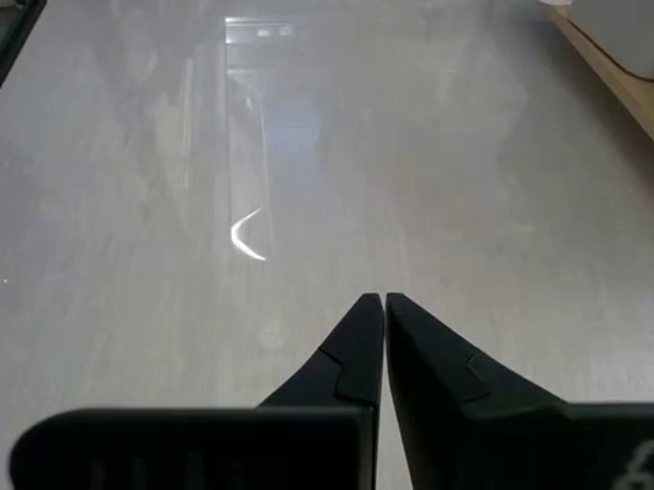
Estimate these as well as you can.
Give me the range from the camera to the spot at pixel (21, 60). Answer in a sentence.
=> From the lens, the spot at pixel (21, 60) is about 42.6 cm away.
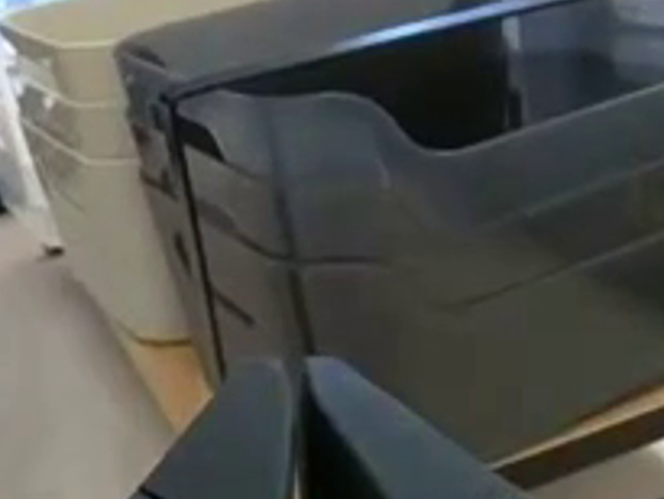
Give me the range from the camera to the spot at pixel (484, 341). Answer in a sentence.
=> From the lens, the spot at pixel (484, 341) is about 28.3 cm away.
